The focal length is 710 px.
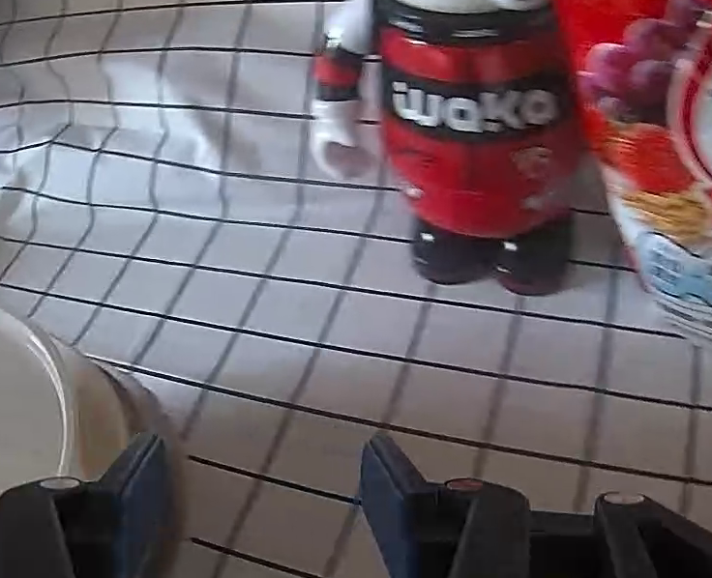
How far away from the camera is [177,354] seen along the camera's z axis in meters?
0.382

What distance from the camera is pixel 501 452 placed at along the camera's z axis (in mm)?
315

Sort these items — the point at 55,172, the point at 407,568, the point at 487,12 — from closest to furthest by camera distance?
the point at 407,568 → the point at 487,12 → the point at 55,172

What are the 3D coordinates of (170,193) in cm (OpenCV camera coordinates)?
(-11.7, -6.1, 44.5)

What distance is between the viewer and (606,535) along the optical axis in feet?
0.276

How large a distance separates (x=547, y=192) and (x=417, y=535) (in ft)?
0.763

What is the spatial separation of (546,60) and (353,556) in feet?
0.715

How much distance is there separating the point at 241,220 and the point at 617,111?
25.5cm

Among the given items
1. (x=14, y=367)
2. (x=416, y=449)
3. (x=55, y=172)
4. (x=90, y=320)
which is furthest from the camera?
(x=55, y=172)

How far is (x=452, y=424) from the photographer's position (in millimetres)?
329

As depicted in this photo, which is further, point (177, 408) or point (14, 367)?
point (177, 408)

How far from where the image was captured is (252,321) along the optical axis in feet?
1.280

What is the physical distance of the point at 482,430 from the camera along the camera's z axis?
1.062 ft

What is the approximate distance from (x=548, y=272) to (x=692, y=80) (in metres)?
0.143

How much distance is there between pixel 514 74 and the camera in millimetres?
270

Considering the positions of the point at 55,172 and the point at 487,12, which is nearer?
the point at 487,12

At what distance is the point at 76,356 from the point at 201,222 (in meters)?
0.192

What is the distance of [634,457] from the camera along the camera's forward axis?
0.301 meters

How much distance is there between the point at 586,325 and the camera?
352 mm

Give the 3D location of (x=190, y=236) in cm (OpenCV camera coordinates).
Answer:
(-10.4, -3.3, 44.4)

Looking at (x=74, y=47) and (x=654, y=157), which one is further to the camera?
(x=74, y=47)

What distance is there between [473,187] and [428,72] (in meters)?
0.054

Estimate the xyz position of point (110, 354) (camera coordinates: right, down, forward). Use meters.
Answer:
(-0.137, 0.037, 0.390)
